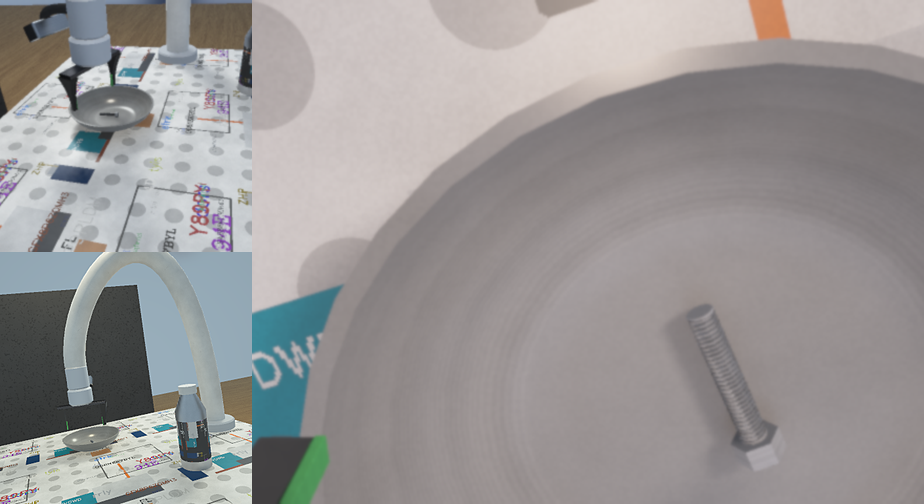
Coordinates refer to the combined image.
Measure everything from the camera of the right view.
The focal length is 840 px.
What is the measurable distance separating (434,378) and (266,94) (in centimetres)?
5.3

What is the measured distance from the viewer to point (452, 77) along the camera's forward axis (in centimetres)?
13.2

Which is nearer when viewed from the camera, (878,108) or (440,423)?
(878,108)

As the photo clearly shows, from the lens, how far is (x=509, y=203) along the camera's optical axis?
123 mm

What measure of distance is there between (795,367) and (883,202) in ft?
0.110

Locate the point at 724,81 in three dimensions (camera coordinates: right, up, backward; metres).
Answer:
(0.018, 0.022, -0.108)

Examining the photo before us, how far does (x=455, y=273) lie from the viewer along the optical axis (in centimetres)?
12.8

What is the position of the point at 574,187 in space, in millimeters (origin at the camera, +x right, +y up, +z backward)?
(-2, 10, -126)

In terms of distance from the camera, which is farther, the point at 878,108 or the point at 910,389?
the point at 910,389

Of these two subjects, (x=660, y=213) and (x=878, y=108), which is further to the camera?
(x=660, y=213)

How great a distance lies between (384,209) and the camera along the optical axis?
0.461 feet

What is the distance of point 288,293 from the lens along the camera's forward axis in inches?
5.75

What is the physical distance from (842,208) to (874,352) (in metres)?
0.029

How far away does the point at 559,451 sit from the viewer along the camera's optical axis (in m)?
0.152

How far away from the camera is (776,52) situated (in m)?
0.102

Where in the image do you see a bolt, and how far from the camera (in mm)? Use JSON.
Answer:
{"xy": [736, 397], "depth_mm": 141}

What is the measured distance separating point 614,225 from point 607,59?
0.026 m

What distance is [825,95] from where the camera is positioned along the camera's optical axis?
11.2 centimetres

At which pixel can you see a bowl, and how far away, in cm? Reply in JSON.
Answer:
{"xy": [664, 212], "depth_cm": 13.4}
